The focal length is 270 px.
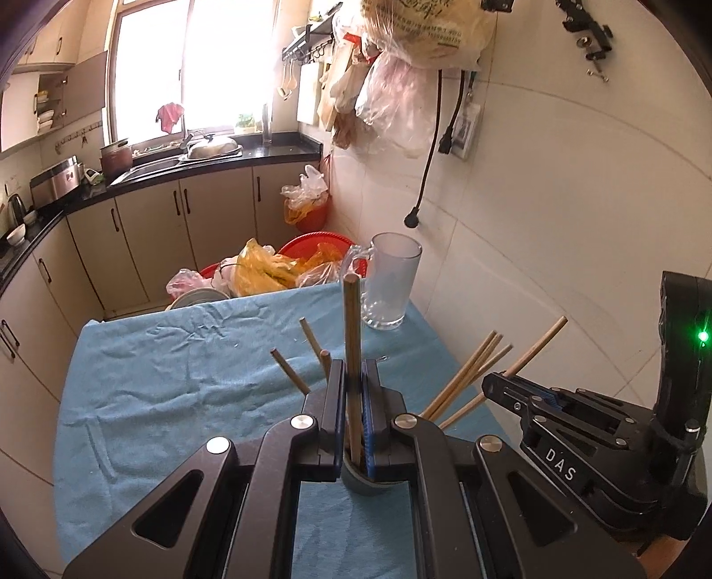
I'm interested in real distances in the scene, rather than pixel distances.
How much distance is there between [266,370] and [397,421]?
0.339m

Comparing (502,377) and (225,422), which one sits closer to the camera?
(502,377)

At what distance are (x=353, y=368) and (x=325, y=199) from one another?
3.779 feet

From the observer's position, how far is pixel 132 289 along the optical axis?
1.209m

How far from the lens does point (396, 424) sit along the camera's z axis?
0.078m

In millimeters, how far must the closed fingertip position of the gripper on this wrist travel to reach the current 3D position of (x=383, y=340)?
334

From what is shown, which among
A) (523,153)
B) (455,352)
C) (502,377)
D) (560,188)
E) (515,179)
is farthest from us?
(455,352)

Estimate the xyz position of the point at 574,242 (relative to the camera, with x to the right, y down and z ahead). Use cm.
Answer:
(32.0, -7.9, 29.5)

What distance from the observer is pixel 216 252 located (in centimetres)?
132.7

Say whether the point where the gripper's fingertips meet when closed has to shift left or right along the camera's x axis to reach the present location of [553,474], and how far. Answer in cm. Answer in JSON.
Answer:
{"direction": "right", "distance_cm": 8.2}

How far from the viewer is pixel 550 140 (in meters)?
0.281

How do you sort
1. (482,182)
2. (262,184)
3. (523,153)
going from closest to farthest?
(523,153) → (482,182) → (262,184)

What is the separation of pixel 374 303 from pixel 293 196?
0.845 metres

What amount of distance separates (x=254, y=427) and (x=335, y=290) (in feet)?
1.017

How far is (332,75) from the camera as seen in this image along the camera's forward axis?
2.473 ft

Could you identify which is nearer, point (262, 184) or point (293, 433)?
point (293, 433)

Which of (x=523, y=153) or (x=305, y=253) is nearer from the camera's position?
(x=523, y=153)

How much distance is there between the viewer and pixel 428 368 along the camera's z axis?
421 mm

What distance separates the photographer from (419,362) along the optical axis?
0.428 m

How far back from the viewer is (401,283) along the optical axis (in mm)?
425

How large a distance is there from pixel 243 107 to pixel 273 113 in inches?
9.01

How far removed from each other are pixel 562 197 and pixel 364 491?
1.541ft

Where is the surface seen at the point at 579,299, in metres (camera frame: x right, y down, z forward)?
(0.333, 0.004, 0.303)

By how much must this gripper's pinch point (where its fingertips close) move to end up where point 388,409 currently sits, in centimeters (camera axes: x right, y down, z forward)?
(1.2, 0.4, -4.1)

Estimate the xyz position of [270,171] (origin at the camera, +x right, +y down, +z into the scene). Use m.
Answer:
(-0.403, -0.602, 1.180)

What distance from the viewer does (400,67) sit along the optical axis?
426 mm

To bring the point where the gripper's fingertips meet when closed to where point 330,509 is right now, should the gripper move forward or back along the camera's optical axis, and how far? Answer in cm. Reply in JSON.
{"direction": "forward", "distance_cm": 11.4}
